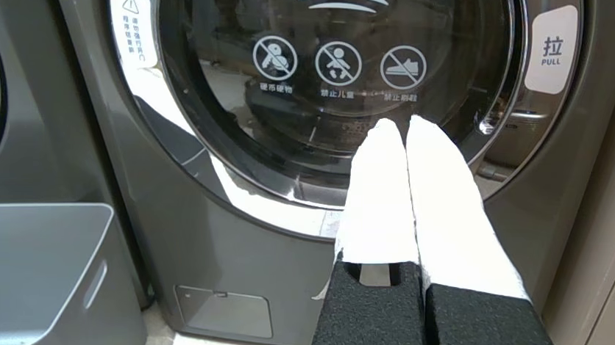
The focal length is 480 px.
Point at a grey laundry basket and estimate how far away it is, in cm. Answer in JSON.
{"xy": [18, 255], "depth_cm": 78.2}
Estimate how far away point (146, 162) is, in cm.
66.5
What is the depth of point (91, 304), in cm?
65.0
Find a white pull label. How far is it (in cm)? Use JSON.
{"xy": [557, 23], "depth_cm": 50.8}
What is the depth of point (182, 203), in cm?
69.8
